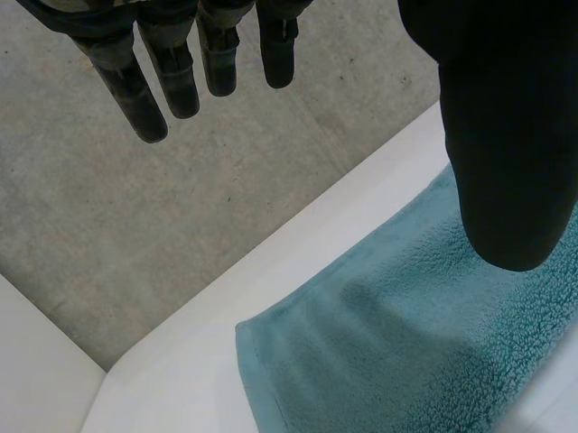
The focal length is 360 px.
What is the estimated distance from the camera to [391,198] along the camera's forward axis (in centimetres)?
47.1

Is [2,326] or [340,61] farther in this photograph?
[340,61]

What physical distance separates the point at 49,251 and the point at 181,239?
0.211 meters

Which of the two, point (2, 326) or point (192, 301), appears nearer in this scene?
point (2, 326)

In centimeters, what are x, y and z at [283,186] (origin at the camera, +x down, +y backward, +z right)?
(-6.2, -66.6, -1.3)

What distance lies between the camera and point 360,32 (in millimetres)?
668

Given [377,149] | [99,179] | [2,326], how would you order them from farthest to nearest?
[377,149], [99,179], [2,326]

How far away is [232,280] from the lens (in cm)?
59.4

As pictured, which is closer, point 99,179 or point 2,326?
point 2,326

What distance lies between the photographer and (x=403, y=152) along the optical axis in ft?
1.943

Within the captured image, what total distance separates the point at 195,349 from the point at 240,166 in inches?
12.71

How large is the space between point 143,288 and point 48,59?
1.304 feet

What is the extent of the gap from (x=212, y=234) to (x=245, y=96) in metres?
0.256

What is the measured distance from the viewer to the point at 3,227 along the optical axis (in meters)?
0.558

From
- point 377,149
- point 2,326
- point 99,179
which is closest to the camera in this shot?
point 2,326

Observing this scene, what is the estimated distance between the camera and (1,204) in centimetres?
55.4

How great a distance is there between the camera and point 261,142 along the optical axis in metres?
0.646

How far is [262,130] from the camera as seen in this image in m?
0.644

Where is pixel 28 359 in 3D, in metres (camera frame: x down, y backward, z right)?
(0.192, -0.480, -0.357)

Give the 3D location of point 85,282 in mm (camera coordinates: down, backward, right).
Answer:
(108, -598, -347)

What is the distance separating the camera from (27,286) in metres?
0.575

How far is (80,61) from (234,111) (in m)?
0.251

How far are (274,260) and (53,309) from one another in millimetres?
383
